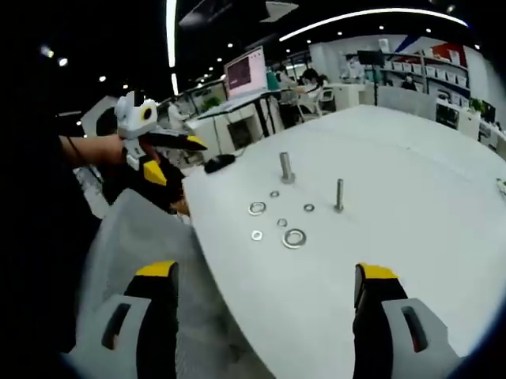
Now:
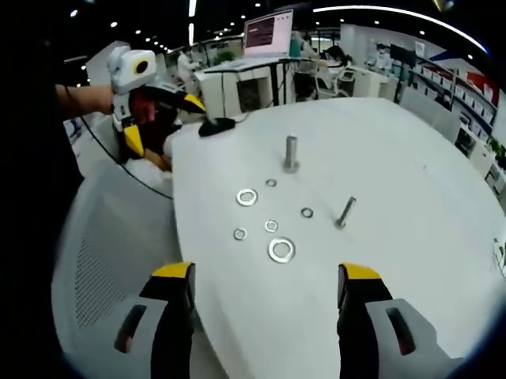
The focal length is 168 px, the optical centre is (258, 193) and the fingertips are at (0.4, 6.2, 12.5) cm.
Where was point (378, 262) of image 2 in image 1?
[382, 235]
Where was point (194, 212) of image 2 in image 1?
[213, 230]
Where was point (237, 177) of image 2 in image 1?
[245, 196]
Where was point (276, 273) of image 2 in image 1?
[291, 258]
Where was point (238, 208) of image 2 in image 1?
[250, 218]
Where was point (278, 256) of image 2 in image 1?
[292, 244]
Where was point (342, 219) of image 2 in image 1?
[339, 202]
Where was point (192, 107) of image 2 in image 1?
[196, 146]
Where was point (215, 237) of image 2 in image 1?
[235, 243]
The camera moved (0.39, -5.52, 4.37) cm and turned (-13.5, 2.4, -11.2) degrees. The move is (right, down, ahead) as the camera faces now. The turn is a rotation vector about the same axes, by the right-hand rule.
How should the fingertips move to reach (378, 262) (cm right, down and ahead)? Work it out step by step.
Match in image 1: (382, 235)
Lens distortion: too large to triangulate
Depth by eye ≈ 17.5 cm
Right of the camera ≈ 16.6 cm
Down from the camera ≈ 9.6 cm
From the fingertips = (right, down, depth) − fingertips = (16.6, 9.6, 17.5) − (0.4, 6.2, 12.5) = (16.2, 3.4, 5.0) cm
Between the fingers? no
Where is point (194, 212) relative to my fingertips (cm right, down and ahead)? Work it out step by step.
Match in image 1: (213, 230)
Lens distortion: small
With the camera's turn undone = (213, 230) rotated by (13.5, -2.4, 11.2) degrees = (204, 180)
Shift in y = 180 − 212 = -32 px
Pixels from centre = 180 − 193 = -13 px
Depth = (focal length × move down − pixels from centre × move ahead) / shift = (168 × (-5.52) − (-13) × 4.37) / (-32) = (-927.36 − (-56.81)) / (-32) = -870.55 / (-32) = 27.2 cm
Right of the camera ≈ -11.1 cm
Down from the camera ≈ 3.3 cm
From the fingertips = (right, down, depth) − fingertips = (-11.1, 3.3, 27.2) − (0.4, 6.2, 12.5) = (-11.5, -2.9, 14.7) cm
Between the fingers? no
